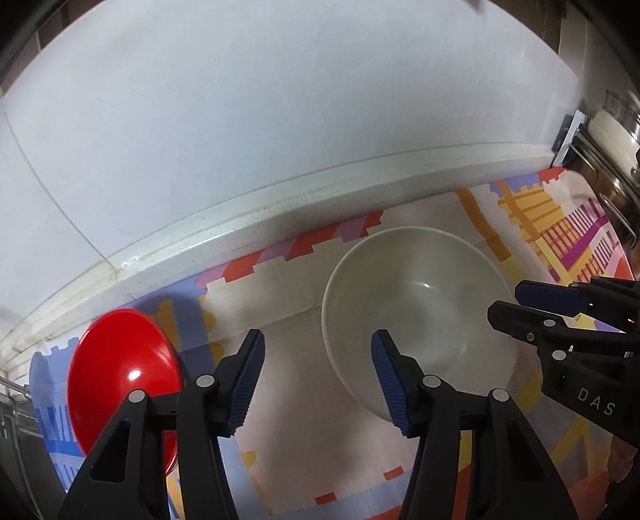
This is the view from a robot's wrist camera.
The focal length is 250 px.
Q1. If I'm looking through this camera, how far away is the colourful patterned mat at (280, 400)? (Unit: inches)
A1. The depth is 5.9 inches.

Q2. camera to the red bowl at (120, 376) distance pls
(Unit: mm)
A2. 133 millimetres, roughly.

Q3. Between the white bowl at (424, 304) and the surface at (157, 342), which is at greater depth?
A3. My answer is the white bowl at (424, 304).

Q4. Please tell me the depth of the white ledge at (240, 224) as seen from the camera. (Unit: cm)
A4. I'd estimate 18.5 centimetres.

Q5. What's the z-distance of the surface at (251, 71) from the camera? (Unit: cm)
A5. The surface at (251, 71) sits about 10.3 centimetres away.

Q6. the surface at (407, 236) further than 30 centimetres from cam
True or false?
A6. False

